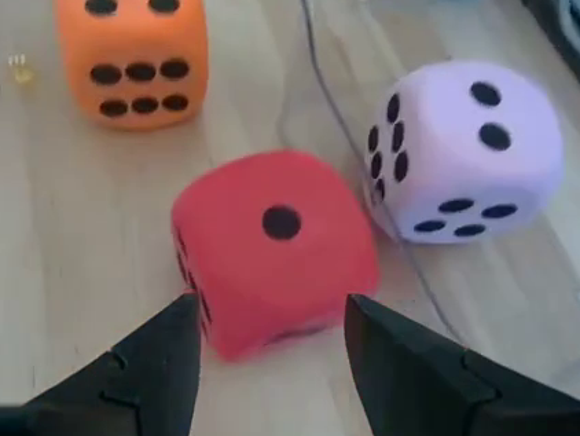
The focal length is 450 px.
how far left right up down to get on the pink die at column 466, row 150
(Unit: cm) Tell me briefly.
Slide 10.3 cm to the right and 1.9 cm up.

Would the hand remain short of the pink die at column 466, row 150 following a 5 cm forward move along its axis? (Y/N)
Y

